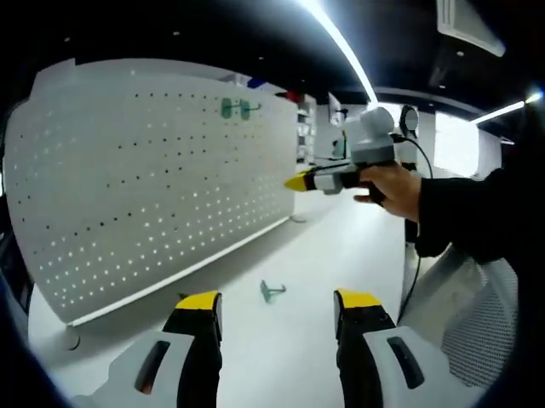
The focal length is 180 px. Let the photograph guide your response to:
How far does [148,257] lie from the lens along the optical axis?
24.8cm

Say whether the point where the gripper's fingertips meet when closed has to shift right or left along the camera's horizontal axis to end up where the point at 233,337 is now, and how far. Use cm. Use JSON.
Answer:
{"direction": "left", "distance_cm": 5.5}

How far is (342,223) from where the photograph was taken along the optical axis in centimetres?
56.1

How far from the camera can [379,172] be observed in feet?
0.67

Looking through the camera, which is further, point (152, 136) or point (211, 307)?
point (152, 136)

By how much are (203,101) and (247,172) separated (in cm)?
18.7

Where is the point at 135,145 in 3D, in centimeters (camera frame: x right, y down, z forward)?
(-20.5, -9.2, 19.7)

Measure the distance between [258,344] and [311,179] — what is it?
0.823 feet

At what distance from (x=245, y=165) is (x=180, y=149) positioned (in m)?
0.16

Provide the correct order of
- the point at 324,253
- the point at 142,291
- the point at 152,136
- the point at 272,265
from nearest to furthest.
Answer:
the point at 152,136 → the point at 142,291 → the point at 272,265 → the point at 324,253

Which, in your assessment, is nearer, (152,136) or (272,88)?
(152,136)

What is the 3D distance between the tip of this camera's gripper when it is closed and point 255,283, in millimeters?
210

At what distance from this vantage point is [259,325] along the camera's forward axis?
8.74 inches

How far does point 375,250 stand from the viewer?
15.75 inches

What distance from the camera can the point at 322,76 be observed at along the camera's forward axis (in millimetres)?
3296

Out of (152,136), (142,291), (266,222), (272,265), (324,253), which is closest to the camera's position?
(152,136)

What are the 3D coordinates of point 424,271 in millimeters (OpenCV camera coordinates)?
(346, 148, 294)

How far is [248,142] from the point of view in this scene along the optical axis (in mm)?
380

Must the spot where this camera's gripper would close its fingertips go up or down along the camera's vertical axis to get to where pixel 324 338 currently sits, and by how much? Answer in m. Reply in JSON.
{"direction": "down", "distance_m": 0.131}

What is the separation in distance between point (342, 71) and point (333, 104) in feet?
7.72

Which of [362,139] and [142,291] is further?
[142,291]

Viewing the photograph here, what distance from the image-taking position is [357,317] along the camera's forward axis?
0.07m

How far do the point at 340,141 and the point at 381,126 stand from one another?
204.1 centimetres

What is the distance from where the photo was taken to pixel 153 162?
23.0 cm

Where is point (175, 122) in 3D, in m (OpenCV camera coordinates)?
(-0.162, -0.139, 0.240)

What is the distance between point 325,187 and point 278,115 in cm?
28.9

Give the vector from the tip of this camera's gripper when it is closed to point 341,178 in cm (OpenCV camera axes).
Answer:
(9.4, -9.2, 11.5)
